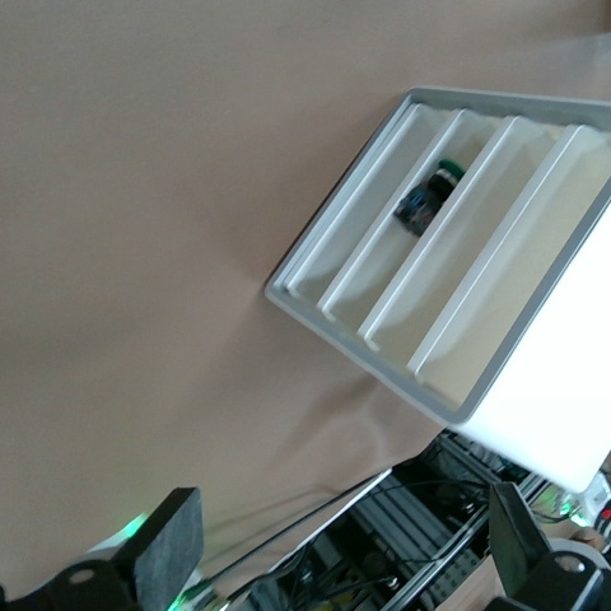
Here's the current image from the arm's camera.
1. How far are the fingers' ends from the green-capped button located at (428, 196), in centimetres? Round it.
37
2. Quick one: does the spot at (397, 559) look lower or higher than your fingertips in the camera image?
lower
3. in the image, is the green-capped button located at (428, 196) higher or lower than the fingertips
higher
